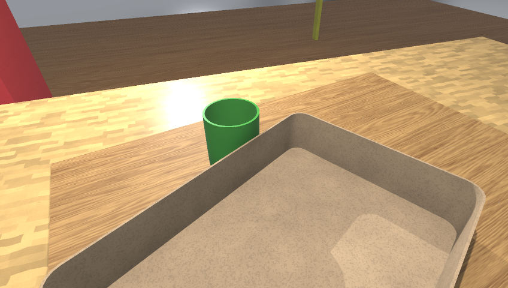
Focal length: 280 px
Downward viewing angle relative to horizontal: 37 deg
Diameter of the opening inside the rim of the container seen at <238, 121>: 67 millimeters
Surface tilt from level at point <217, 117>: 90 deg
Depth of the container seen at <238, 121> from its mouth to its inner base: 72 millimeters
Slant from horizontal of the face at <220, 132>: 90 deg
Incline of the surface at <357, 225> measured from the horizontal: 0 deg
